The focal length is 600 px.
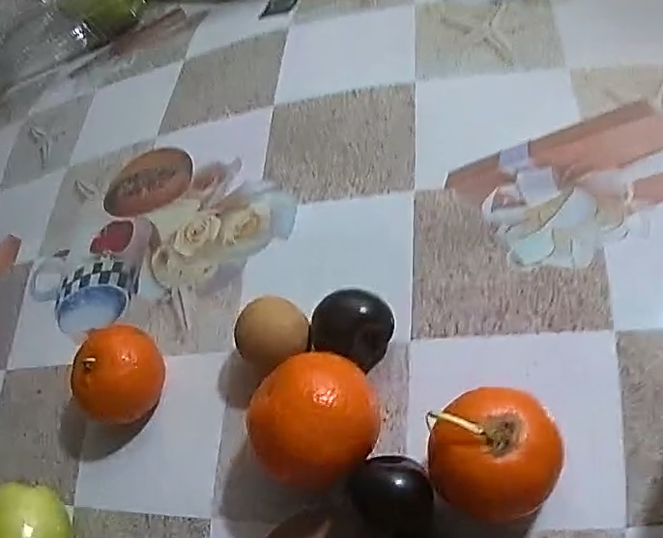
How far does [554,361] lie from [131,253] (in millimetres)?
186

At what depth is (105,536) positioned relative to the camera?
194 millimetres

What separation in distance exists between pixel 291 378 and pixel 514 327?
0.241 feet

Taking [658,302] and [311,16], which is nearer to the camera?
[658,302]

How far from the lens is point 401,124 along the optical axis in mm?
243

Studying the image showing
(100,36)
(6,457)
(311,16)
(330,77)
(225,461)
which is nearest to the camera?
(225,461)

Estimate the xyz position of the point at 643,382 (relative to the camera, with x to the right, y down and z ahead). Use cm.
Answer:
(9.4, 3.1, 15.9)

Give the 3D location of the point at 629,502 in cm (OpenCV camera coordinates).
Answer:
(8.5, 6.3, 14.3)

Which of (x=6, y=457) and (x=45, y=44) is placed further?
(x=45, y=44)

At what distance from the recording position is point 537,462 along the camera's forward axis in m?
0.13

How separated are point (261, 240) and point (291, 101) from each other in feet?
0.26

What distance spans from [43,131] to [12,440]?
21.0 cm

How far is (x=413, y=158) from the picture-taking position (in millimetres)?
231

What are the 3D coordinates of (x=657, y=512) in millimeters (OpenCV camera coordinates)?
(93, 65, 139)

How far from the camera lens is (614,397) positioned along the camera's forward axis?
0.16 meters

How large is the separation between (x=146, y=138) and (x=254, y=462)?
190mm

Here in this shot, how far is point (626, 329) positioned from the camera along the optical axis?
16.9 cm

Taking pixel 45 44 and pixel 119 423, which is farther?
pixel 45 44

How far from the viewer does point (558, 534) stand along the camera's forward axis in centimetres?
14.6

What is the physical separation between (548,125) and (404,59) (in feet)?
0.26

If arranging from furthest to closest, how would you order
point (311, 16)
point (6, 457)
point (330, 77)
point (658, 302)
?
point (311, 16) → point (330, 77) → point (6, 457) → point (658, 302)

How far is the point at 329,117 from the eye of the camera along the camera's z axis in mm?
259

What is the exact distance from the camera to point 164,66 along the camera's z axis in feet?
1.09
